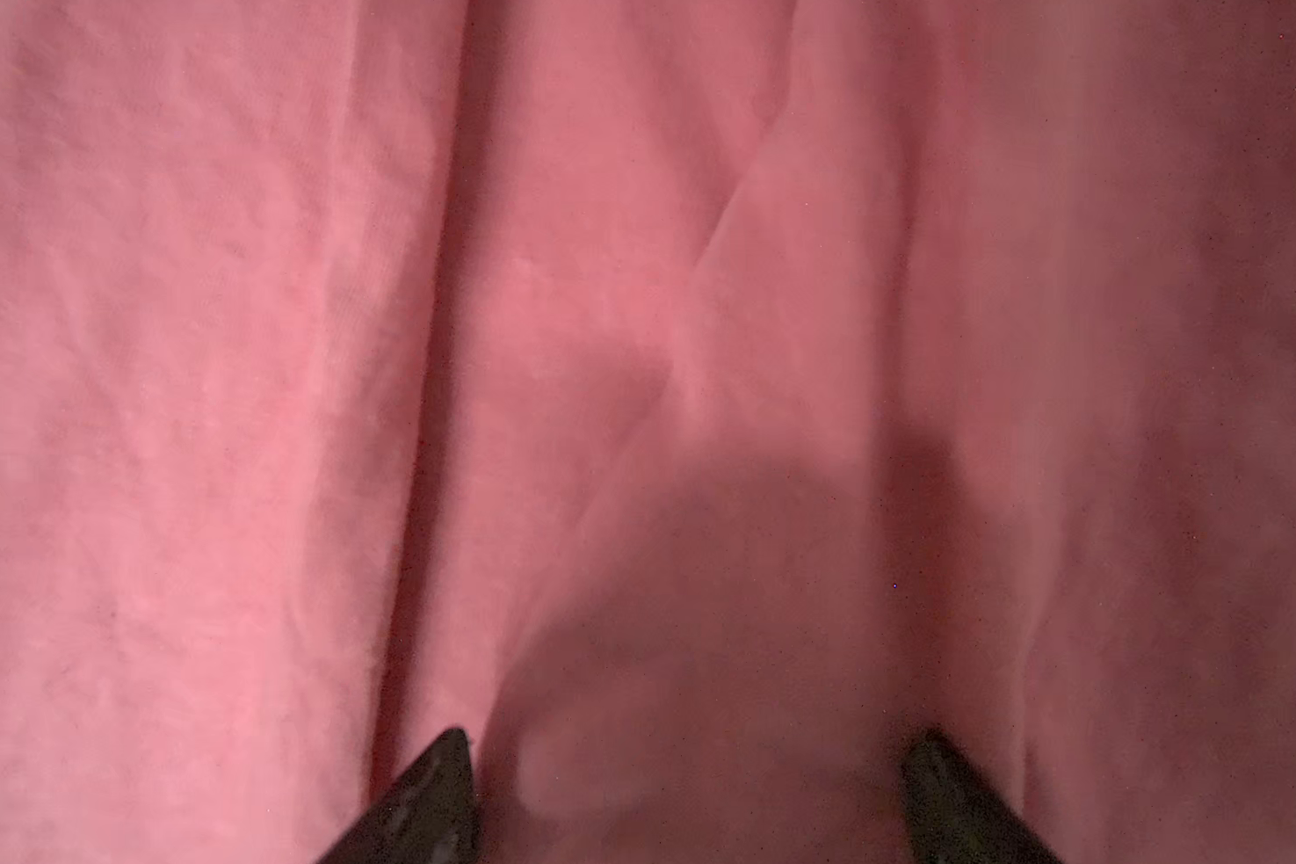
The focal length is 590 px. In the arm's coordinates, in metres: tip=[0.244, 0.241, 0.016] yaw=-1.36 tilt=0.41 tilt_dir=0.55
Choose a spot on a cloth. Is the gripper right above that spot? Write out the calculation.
Cloth: pixel (691, 340)
Spot straight below the gripper: (687, 748)
Gap right in the picture ≈ 0.002 m
Gap up in the picture ≈ 0.061 m
Picture right, in the arm's axes = (cos(yaw), sin(yaw)) = (cos(-1.36), sin(-1.36)) = (0.209, -0.978)
Picture up, in the arm's axes = (-sin(yaw), cos(yaw)) = (0.978, 0.209)
Move = gap right * picture right + gap up * picture up = 0.002 * (0.209, -0.978) + 0.061 * (0.978, 0.209) = (0.060, 0.011) m
Target = tip + move = (0.244, 0.241) + (0.060, 0.011) = (0.304, 0.252) m
Length of the move = sqrt(0.060^2 + 0.011^2) = 0.061 m
Lined up (within 0.02 m)? 0.061 >= 0.02, so no
